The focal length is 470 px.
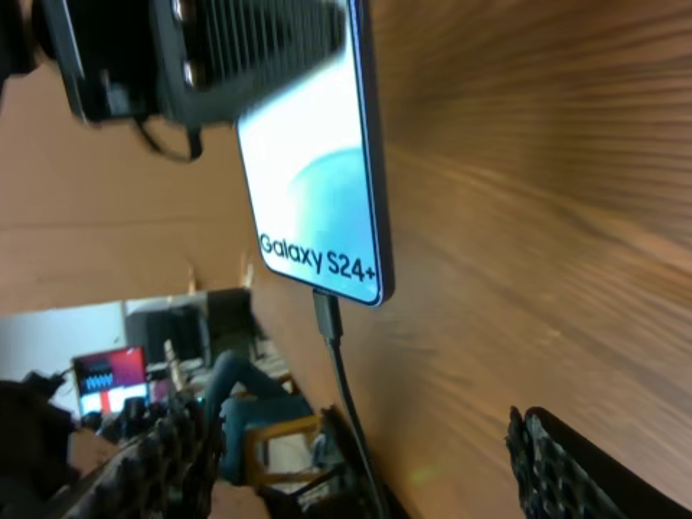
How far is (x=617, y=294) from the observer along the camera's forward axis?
24.5 cm

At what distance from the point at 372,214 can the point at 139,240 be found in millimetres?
781

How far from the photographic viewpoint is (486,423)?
13.95 inches

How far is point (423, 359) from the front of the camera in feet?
1.392

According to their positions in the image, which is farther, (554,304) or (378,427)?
(378,427)

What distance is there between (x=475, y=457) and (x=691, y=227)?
0.247m

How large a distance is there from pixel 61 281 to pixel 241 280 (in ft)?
0.988

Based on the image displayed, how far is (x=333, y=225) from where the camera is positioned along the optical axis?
16.2 centimetres

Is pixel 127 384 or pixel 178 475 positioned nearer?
pixel 178 475

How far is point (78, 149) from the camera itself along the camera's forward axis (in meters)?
0.771

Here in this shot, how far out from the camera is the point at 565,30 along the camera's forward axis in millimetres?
256

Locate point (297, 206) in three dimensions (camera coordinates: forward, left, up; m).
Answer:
(0.177, 0.018, 0.020)

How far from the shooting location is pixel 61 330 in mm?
3011

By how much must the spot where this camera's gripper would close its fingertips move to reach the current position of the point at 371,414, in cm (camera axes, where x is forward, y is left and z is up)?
(43.8, -2.4, -14.2)

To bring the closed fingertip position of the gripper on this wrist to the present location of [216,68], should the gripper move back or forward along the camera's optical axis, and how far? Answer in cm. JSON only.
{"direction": "forward", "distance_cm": 6.8}

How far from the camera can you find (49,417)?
0.336 metres

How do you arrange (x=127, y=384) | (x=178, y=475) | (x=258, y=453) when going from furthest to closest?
(x=127, y=384), (x=258, y=453), (x=178, y=475)

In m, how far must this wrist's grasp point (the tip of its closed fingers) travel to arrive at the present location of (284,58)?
0.110

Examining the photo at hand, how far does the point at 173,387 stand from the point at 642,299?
7.383 ft

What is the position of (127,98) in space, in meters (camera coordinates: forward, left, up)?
(0.177, 0.081, 0.060)

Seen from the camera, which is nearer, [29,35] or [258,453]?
[29,35]

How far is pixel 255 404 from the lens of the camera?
1751mm

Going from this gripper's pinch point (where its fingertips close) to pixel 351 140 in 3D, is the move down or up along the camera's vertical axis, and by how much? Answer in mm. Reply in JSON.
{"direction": "up", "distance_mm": 70}

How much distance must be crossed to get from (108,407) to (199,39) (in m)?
2.439

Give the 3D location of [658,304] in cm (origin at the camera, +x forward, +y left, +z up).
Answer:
(22.5, -15.7, -2.3)

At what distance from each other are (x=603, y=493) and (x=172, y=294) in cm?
89.3

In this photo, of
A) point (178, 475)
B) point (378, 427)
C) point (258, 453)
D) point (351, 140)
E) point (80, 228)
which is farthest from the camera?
point (258, 453)
